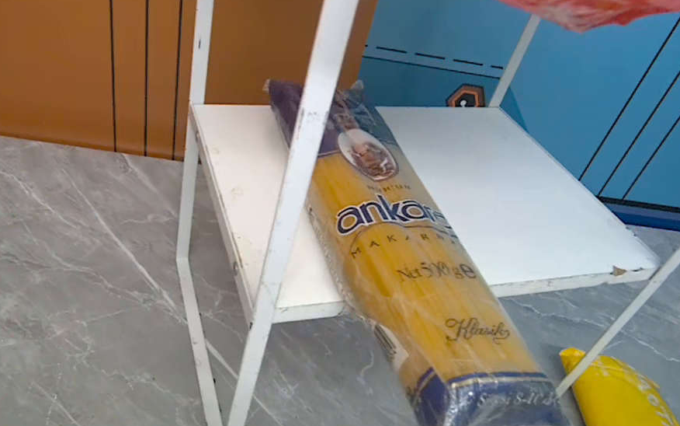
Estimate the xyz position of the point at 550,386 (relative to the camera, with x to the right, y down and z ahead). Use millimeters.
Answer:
(88, 70, 239)

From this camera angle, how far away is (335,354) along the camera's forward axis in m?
0.467

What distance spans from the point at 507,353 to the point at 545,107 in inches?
19.51

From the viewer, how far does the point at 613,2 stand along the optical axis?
0.135 m

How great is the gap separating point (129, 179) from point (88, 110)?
4.01 inches

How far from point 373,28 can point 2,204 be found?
427mm

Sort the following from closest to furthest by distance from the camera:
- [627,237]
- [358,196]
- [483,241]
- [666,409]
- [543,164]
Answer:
[358,196] < [483,241] < [627,237] < [543,164] < [666,409]

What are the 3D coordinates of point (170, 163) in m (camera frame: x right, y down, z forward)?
(-0.207, -0.055, 0.606)

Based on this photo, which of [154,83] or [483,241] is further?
[154,83]

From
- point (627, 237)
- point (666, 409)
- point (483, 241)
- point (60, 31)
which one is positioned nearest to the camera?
point (483, 241)

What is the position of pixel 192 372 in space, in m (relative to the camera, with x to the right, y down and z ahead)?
(-0.123, 0.123, 0.411)

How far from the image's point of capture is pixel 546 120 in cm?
68.6

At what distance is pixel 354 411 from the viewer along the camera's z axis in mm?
428

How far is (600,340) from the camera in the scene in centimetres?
42.8

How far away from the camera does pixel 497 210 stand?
0.392 meters

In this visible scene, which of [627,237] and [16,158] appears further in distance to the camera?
[16,158]

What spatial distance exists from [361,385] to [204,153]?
0.228m

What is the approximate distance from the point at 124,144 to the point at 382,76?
321 mm

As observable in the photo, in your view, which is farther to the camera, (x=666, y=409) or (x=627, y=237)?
(x=666, y=409)

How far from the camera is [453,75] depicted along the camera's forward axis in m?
0.633

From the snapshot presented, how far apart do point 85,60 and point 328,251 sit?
1.378ft

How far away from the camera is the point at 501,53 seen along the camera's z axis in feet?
2.053

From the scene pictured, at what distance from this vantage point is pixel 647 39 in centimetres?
64.1
